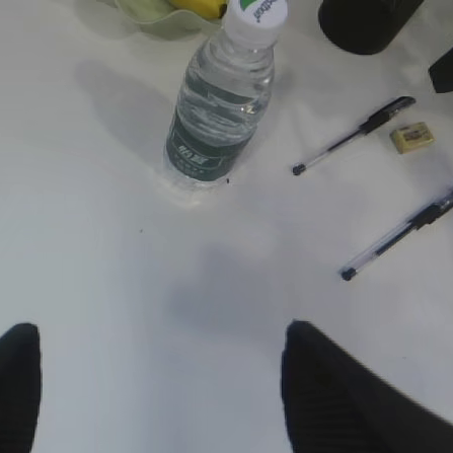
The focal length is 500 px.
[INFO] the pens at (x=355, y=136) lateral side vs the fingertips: right
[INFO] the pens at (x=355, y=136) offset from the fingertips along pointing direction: 14.0 in
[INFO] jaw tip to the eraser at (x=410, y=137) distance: 16.6 in
